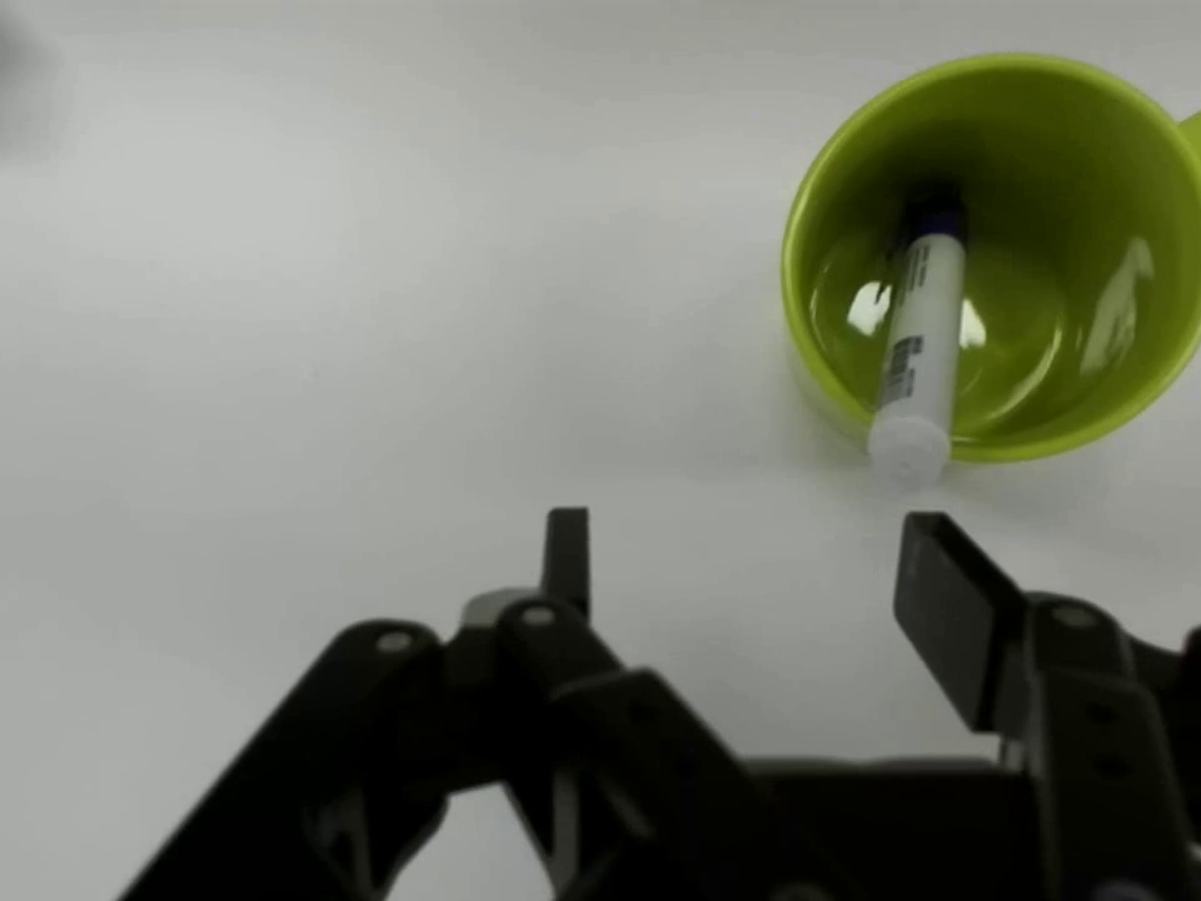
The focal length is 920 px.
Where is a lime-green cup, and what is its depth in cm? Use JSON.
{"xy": [1110, 164], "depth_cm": 20.3}
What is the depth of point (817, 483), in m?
0.29
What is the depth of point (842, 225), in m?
0.27
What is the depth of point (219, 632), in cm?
33.6
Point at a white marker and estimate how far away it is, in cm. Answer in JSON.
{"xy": [925, 319], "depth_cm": 19.9}
